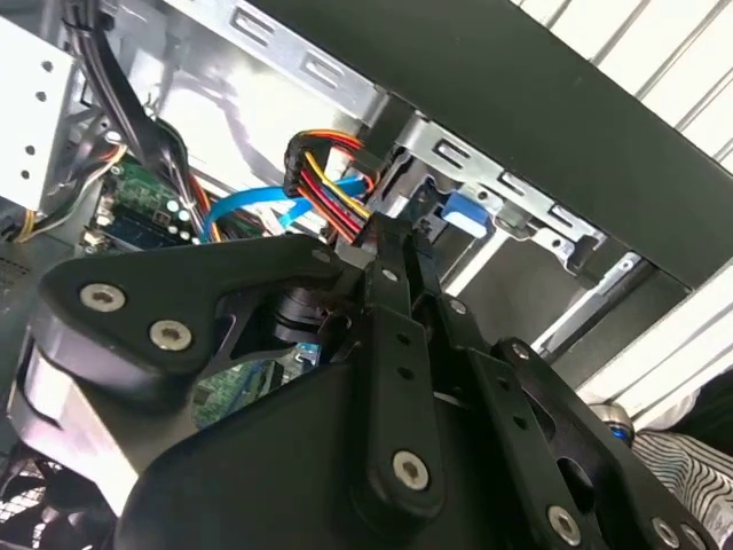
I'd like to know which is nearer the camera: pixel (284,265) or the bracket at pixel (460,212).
Pixel (284,265), by the look of it.
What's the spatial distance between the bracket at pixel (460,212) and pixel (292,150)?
Around 6.5 cm, point to point.
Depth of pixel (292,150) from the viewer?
Maybe 16.7 cm.
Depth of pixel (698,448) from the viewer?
65.0 cm.
